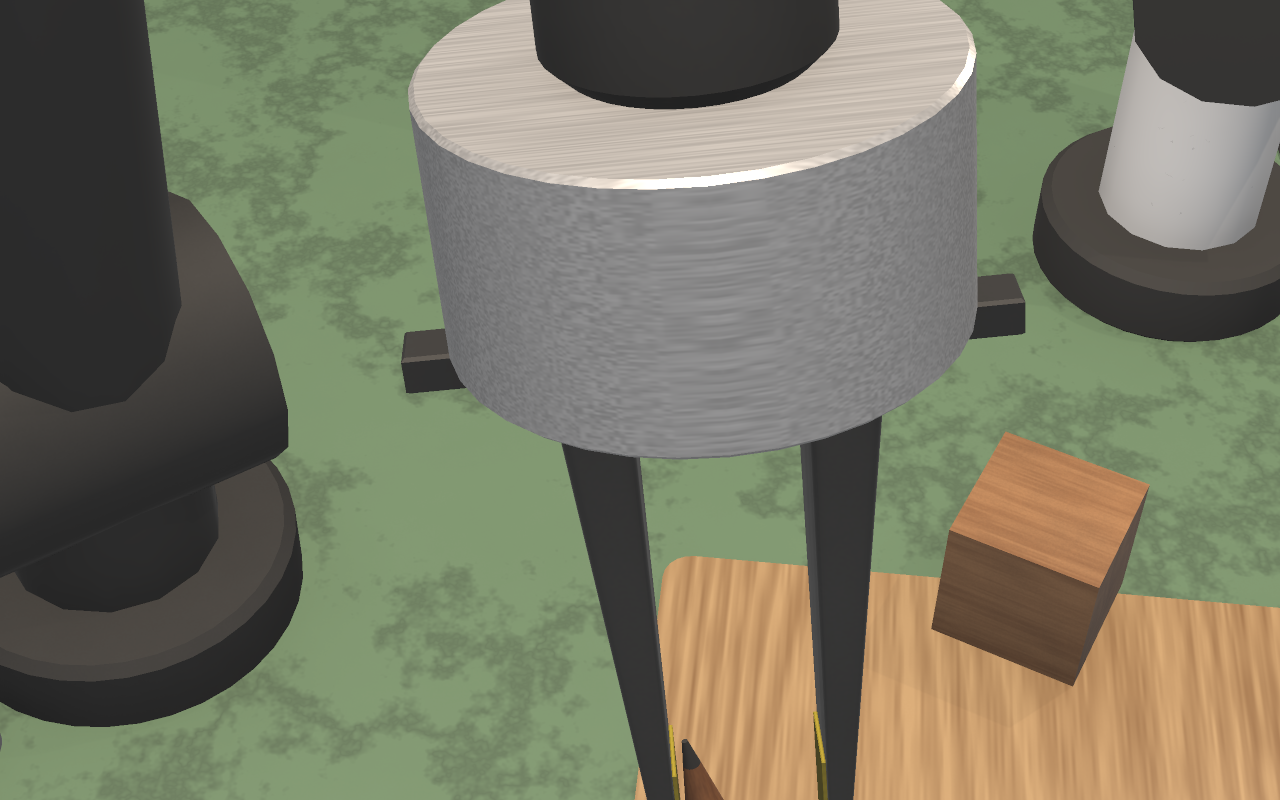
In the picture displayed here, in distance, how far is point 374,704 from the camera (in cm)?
76.0

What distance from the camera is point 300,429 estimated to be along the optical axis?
2.821ft

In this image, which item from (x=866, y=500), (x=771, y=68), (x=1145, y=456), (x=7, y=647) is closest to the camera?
(x=771, y=68)

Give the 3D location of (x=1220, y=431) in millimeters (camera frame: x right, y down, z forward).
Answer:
(245, 13, 867)

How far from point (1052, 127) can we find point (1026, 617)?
342 mm

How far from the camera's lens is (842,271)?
25.4 cm

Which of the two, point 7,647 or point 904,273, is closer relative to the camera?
point 904,273

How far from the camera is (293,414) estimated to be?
0.866 metres

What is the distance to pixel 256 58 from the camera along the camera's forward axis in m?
1.046

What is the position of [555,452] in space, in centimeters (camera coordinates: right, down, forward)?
(-3.5, 2.2, 85.3)

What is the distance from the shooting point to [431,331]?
0.981 ft

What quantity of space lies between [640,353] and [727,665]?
1.732 feet

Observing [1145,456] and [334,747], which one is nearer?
[334,747]

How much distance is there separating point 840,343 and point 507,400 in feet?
0.149

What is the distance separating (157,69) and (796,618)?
46.5 cm

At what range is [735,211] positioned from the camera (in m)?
0.245

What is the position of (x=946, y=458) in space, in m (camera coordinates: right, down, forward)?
(0.127, 0.024, 0.854)

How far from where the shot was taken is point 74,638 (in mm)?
735

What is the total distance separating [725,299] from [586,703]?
1.727 ft

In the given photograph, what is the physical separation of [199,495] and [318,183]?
26.9 centimetres

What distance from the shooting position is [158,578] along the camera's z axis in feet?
2.435

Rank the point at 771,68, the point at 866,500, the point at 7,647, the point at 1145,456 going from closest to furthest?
the point at 771,68 → the point at 866,500 → the point at 7,647 → the point at 1145,456

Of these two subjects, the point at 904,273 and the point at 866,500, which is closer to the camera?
the point at 904,273
